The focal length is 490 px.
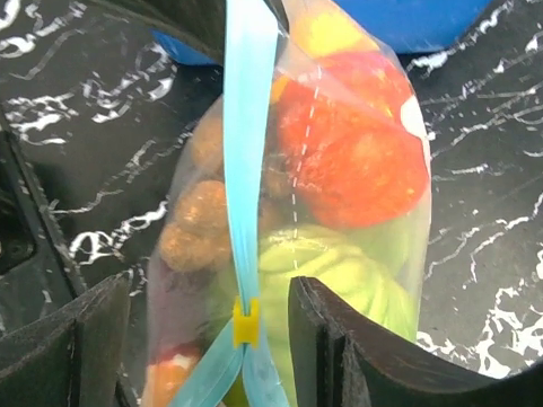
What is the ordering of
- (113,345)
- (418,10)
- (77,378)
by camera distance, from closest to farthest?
1. (77,378)
2. (113,345)
3. (418,10)

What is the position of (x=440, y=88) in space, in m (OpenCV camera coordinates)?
(0.137, -0.094, 0.416)

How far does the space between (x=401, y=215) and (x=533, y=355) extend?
241 millimetres

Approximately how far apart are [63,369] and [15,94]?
0.427 m

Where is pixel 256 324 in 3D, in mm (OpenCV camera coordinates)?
(-5, 37, 147)

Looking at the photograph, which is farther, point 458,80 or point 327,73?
point 458,80

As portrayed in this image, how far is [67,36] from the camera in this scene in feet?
1.492

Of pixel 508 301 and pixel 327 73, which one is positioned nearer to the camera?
pixel 327 73

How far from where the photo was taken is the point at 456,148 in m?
0.401

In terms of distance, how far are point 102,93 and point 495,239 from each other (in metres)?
0.349

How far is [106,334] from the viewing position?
0.119 metres

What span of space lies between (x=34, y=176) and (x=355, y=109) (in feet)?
1.135

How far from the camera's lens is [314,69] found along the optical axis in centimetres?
15.6

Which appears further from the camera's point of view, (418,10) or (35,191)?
(35,191)

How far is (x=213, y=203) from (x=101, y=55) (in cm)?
34.5

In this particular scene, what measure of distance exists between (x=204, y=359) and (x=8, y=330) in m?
0.305

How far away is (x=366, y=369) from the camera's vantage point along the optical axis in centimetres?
7.7

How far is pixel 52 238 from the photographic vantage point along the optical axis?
1.312ft

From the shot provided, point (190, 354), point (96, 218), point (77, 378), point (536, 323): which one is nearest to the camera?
point (77, 378)

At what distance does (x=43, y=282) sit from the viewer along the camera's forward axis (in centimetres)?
39.2

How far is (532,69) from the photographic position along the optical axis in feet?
1.366

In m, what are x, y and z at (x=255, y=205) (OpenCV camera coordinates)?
(-0.005, 0.001, 0.134)

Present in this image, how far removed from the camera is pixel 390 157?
0.580 feet
